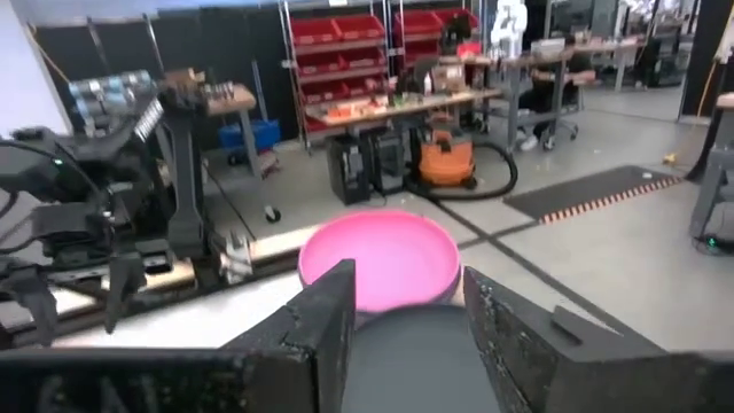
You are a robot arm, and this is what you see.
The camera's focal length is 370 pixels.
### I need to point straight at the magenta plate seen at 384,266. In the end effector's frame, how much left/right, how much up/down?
The gripper should go 1.0 cm to the right and 18.4 cm down.

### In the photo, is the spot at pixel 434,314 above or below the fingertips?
In the photo, the spot at pixel 434,314 is below the fingertips.

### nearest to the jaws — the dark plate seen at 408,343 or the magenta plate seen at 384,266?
Go with the dark plate.

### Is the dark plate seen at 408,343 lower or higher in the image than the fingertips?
The dark plate seen at 408,343 is lower in the image.

